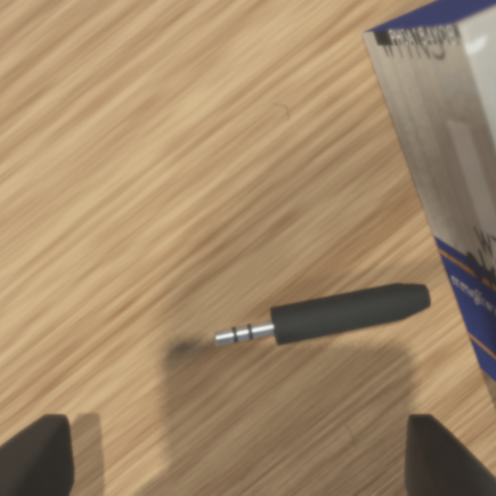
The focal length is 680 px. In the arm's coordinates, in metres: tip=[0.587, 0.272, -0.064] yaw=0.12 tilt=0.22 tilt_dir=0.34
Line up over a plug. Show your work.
Plug: at (333, 314)
Going straight down, the gripper lands at: (223, 382)
Offset right in the picture: about 0.024 m
Offset up in the picture: about 0.018 m
Picture right, in the arm's axes = (cos(yaw), sin(yaw)) = (cos(0.12), sin(0.12)) = (0.993, 0.120)
Picture up, in the arm's axes = (-sin(yaw), cos(yaw)) = (-0.120, 0.993)
Move = offset right * picture right + offset up * picture up = 0.024 * (0.993, 0.120) + 0.018 * (-0.120, 0.993) = (0.022, 0.021) m
Goal = tip + move = (0.587, 0.272) + (0.022, 0.021) = (0.609, 0.293) m
Length of the move = sqrt(0.022^2 + 0.021^2) = 0.030 m
Lined up to begin with (within 0.02 m)? 0.030 >= 0.02, so no
